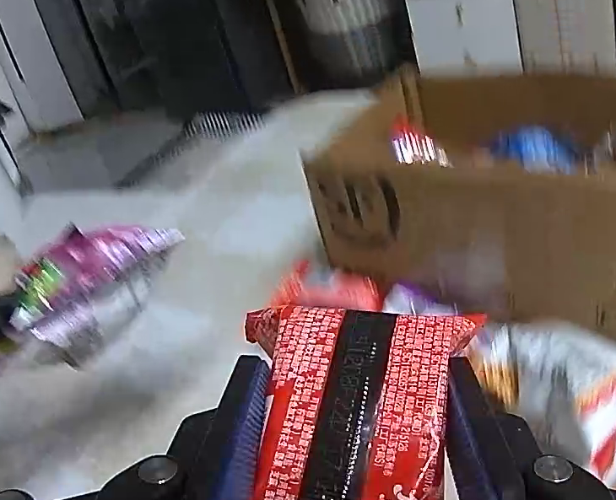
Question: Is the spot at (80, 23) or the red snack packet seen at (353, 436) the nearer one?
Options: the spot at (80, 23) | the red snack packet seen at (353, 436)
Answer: the red snack packet seen at (353, 436)

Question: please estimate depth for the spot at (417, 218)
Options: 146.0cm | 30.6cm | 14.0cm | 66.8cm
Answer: 30.6cm

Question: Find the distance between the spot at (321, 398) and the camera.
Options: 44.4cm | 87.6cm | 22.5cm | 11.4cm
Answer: 11.4cm

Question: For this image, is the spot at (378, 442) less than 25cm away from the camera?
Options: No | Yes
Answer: Yes

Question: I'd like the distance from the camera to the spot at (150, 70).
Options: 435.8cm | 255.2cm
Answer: 255.2cm

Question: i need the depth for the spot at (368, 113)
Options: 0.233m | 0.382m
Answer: 0.382m

